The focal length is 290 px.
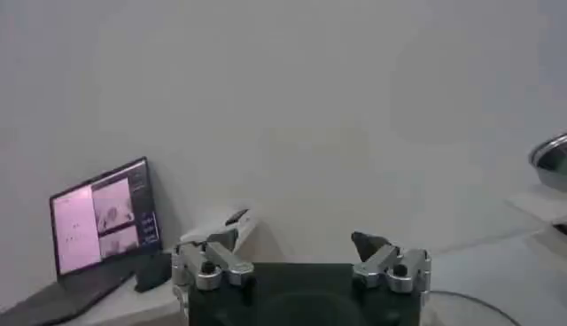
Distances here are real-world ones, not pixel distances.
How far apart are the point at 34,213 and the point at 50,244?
0.385 feet

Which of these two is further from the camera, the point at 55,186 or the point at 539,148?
the point at 55,186

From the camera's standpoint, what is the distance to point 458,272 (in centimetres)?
56.7

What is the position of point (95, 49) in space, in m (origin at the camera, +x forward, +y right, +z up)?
(0.805, -0.518, 0.318)

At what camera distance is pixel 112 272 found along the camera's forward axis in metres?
0.679

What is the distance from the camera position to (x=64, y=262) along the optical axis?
0.852 m

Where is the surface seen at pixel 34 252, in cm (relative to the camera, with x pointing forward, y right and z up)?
(98.1, -83.3, -29.9)

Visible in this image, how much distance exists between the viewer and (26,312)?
2.044ft

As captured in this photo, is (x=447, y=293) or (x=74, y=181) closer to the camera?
(x=447, y=293)

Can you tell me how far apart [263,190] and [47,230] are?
0.770 metres

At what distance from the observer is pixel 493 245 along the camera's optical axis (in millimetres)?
603

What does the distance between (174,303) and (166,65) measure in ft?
1.944

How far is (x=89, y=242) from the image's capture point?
2.720 feet

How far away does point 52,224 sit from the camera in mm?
889

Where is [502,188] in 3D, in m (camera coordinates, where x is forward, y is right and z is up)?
(0.606, 0.462, -0.052)

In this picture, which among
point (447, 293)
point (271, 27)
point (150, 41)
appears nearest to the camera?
point (447, 293)

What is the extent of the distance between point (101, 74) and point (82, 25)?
142mm

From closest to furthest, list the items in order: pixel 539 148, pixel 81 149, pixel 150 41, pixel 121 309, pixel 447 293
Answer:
pixel 539 148 → pixel 121 309 → pixel 447 293 → pixel 150 41 → pixel 81 149

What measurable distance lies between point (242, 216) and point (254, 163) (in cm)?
13.5

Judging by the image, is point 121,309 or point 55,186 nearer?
point 121,309

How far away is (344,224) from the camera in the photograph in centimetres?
70.3

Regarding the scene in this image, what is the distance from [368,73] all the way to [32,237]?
1170 millimetres

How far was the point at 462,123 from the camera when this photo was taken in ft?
1.988
